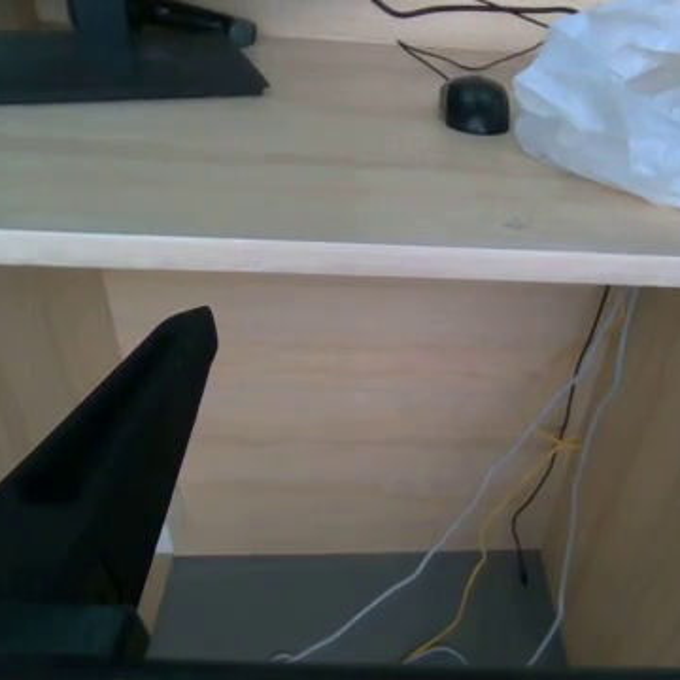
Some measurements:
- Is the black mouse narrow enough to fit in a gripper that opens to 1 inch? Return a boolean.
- false
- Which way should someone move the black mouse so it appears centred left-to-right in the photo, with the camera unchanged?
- left
